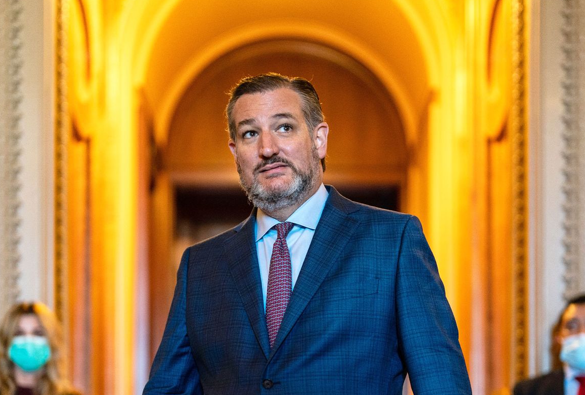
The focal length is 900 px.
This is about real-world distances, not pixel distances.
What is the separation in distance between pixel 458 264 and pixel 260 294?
5433 millimetres

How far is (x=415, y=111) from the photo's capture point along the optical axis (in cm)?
1011

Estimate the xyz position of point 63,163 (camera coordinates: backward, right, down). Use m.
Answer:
(-5.57, -1.42, -0.21)

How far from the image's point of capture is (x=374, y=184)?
10455mm

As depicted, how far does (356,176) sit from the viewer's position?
10337mm

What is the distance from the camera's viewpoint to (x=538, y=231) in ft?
15.8

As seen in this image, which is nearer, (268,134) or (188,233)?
(268,134)

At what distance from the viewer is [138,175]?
8.79 metres

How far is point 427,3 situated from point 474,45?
3.57 feet

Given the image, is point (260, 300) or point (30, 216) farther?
point (30, 216)

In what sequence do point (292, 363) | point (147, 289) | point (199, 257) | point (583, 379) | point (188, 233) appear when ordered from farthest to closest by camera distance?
point (188, 233)
point (147, 289)
point (583, 379)
point (199, 257)
point (292, 363)

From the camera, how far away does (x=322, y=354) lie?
248 cm

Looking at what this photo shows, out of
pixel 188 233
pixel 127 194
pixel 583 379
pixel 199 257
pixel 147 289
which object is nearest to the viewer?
pixel 199 257

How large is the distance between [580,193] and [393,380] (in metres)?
2.47

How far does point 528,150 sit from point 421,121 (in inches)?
181

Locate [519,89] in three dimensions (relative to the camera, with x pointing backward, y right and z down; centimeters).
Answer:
(-529, 134, -64)

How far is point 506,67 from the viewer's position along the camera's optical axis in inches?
232

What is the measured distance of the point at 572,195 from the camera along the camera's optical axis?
4682 millimetres

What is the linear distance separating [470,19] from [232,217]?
5.33 metres

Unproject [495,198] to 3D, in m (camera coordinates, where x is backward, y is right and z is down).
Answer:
(-6.73, 1.52, 0.01)

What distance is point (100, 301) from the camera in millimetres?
7598

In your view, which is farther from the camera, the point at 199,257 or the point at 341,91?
the point at 341,91

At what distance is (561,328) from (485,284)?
2.47 m
